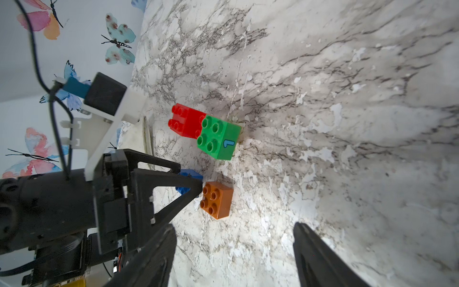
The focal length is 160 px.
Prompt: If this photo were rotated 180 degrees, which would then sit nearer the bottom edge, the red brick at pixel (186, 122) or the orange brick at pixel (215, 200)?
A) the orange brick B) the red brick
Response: B

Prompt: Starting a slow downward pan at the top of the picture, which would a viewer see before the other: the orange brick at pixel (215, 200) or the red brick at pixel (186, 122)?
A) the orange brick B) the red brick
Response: B

